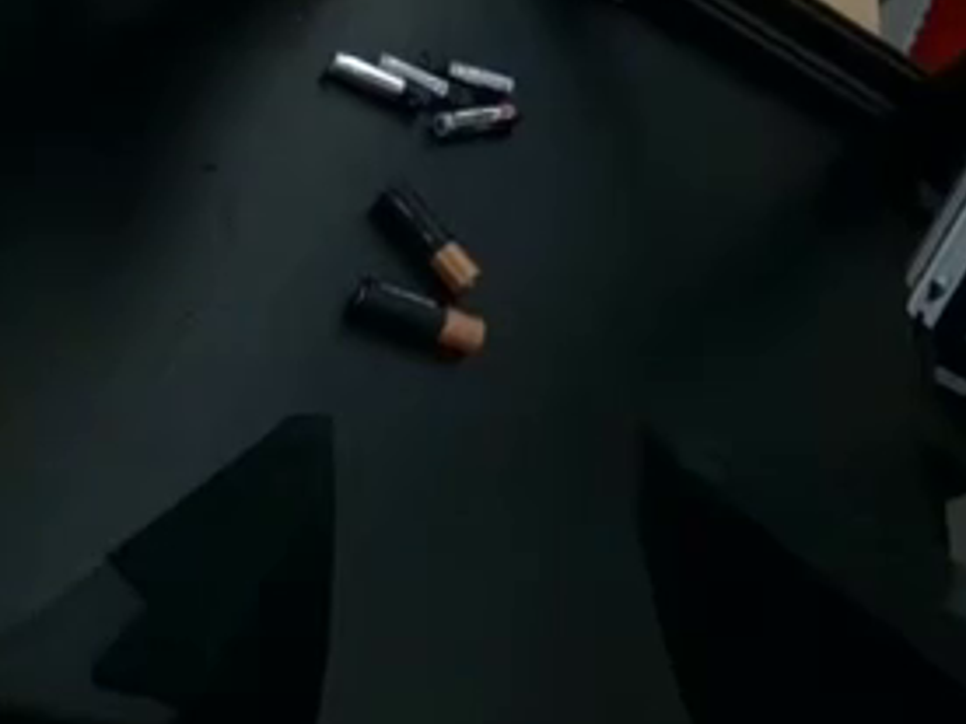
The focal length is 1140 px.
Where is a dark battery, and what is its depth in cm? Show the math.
Location: (390, 309)
Opposite edges: (355, 298), (480, 343)
Size in the image = √((480 - 355)² + (343 - 298)²) = 133 px
True size ≈ 4.9 cm
Depth = focal length · true size / size in the image = 1140 · 4.9 / 133 = 42.0 cm
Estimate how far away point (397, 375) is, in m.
0.41
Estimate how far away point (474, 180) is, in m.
0.48
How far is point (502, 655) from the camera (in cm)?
37.0
